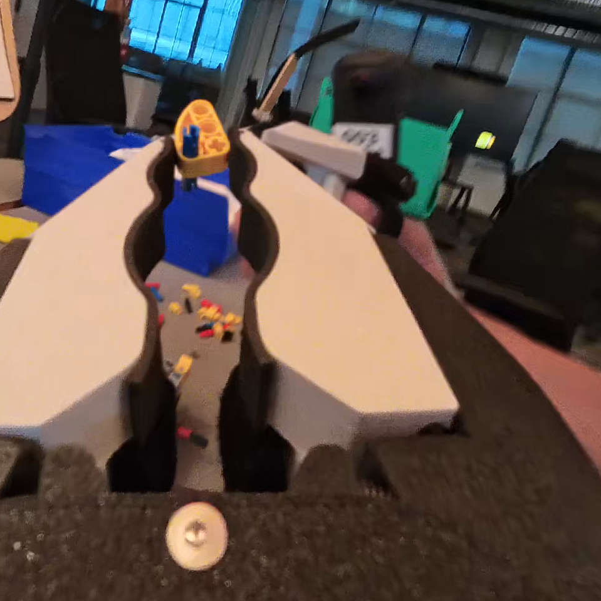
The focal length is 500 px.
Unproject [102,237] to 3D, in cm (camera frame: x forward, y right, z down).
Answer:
(8.9, -3.7, -1.2)

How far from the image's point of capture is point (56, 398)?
66mm

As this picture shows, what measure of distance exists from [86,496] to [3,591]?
0.037 feet

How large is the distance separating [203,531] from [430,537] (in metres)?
0.02

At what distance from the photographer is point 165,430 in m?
0.31

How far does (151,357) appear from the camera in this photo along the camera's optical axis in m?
0.07

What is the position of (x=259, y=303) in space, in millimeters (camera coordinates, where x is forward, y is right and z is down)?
(83, -7, 0)

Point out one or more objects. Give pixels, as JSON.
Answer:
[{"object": "blue bin", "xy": [89, 169]}]

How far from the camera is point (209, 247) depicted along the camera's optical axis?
1.827 feet

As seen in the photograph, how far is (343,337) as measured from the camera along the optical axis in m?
0.08

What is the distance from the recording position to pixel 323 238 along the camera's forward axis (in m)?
0.10

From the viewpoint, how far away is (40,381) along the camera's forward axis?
2.66 inches

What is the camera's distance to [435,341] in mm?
82
